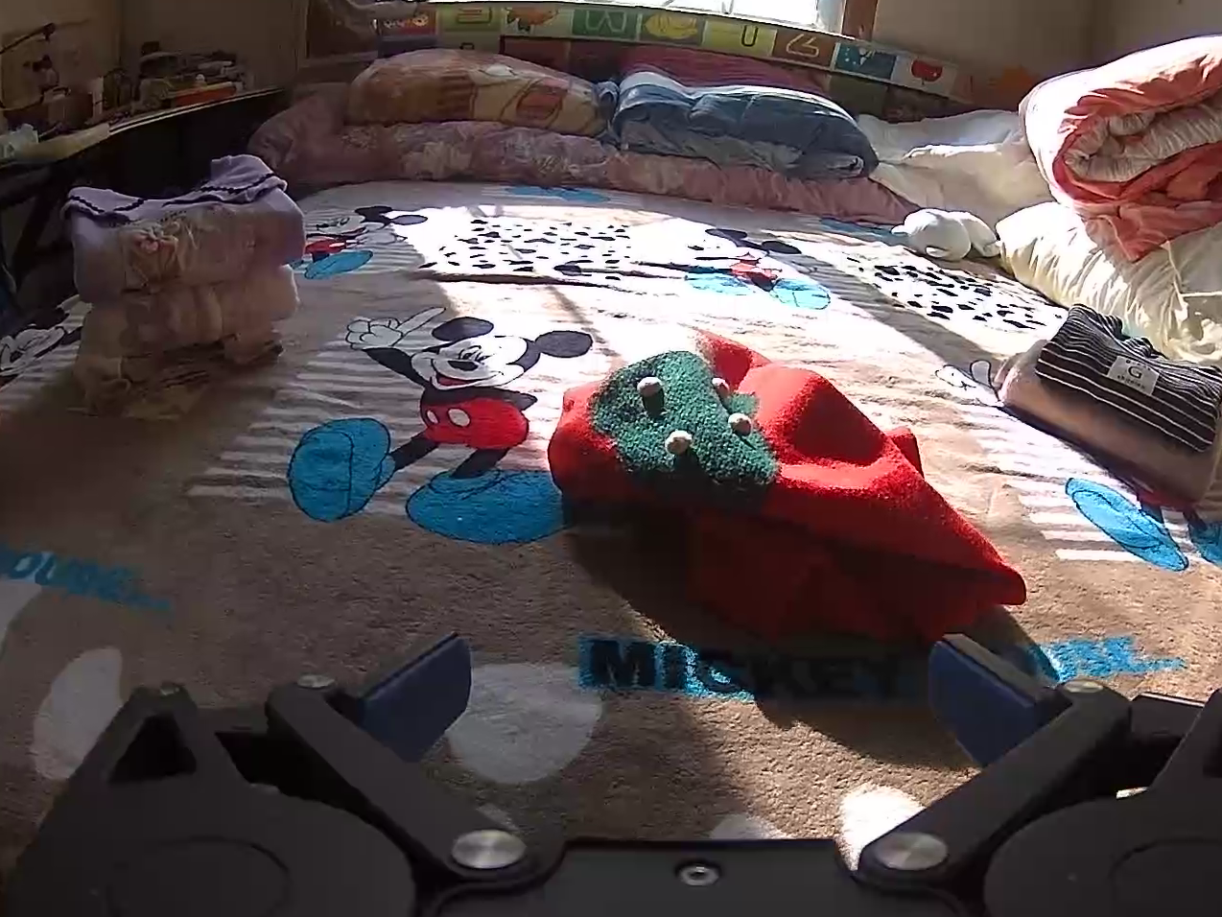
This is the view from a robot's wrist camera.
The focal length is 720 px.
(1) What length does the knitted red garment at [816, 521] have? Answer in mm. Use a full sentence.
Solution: Measured end to end, the knitted red garment at [816, 521] is approximately 249 mm.
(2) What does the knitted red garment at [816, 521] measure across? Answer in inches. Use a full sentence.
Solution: The knitted red garment at [816, 521] has a width of 5.3 in.
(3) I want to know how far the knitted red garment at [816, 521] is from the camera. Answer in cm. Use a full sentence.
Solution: Relative to the camera, the knitted red garment at [816, 521] sits at a depth of 36.0 cm.
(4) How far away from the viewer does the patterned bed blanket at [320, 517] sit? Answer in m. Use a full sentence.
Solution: The z-distance from the camera to the patterned bed blanket at [320, 517] is 0.387 m.
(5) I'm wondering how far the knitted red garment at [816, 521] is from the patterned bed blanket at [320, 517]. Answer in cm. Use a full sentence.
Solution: The segment joining the patterned bed blanket at [320, 517] and the knitted red garment at [816, 521] has a length of 28.8 cm.
